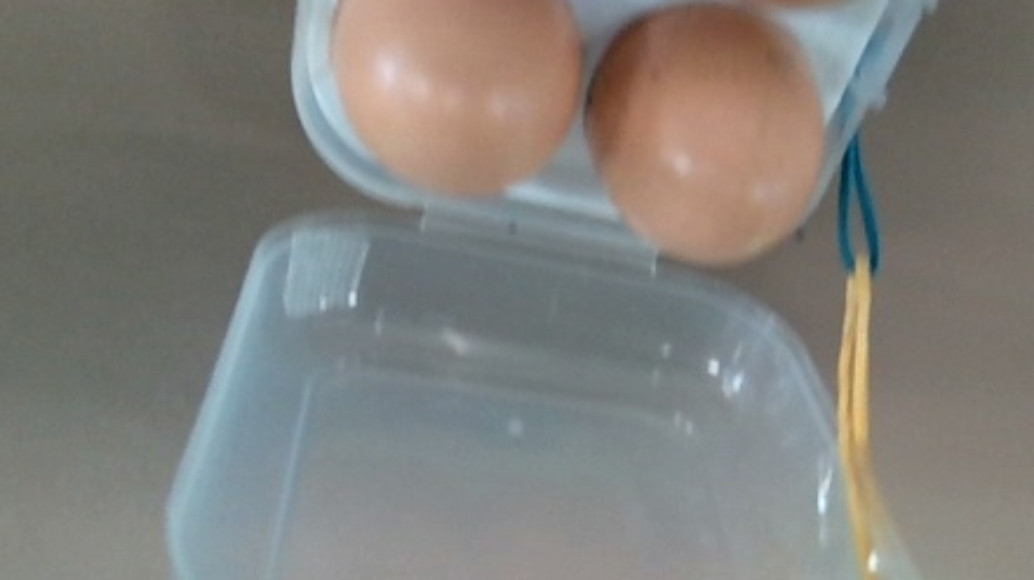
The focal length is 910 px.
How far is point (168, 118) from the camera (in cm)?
19.6
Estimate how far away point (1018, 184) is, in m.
0.23
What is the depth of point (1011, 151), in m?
0.22
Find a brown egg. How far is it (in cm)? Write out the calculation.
Position in the image: (701, 109)
Edge pixels: (667, 8), (751, 257)
Apparent size = sqrt((751 - 667)^2 + (257 - 8)^2) = 263 px
Real size: about 4.4 cm
Depth = focal length * real size / apparent size = 910 * 4.4 / 263 = 15.2 cm
